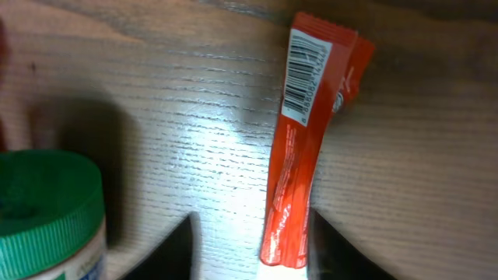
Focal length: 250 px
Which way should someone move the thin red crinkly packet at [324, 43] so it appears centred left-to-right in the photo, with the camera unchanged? Left
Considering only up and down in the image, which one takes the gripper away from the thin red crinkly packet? Down
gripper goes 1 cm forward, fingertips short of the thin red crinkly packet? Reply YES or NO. YES
